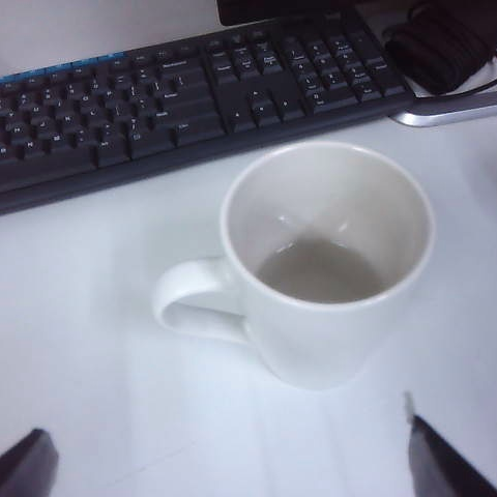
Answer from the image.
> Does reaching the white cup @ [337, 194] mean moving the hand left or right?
From what I can see, right.
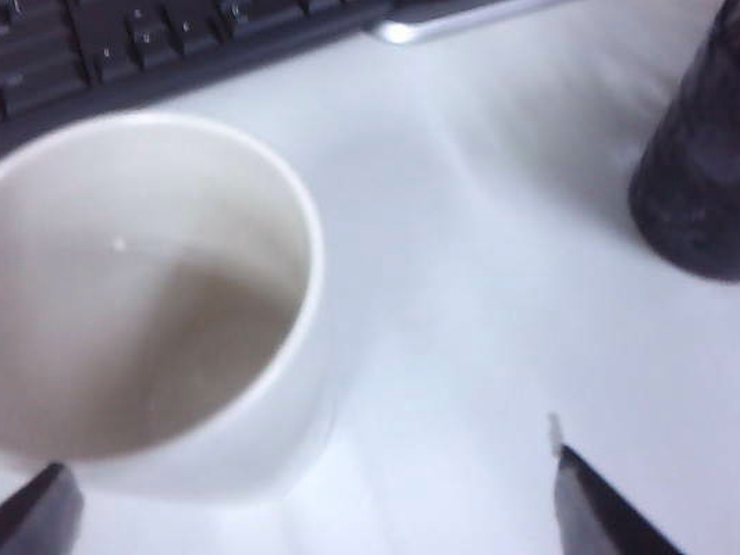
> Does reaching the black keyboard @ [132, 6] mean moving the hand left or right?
From what I can see, left.
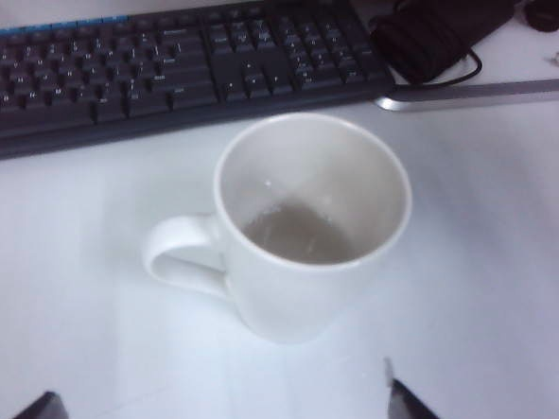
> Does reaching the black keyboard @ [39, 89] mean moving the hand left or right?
From what I can see, left.
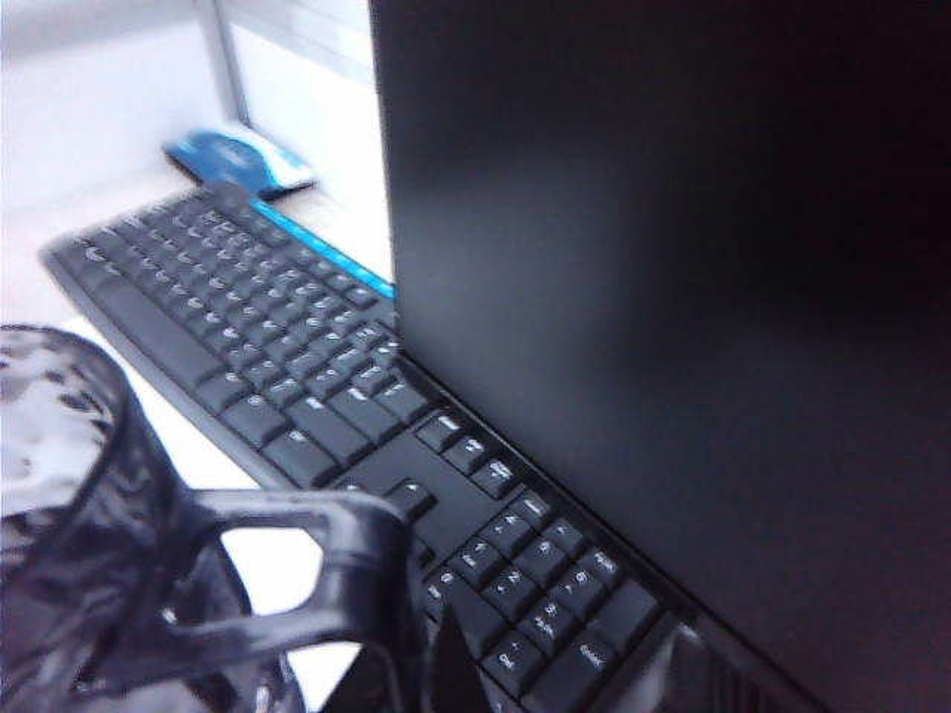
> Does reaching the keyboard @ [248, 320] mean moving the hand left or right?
From what I can see, left.
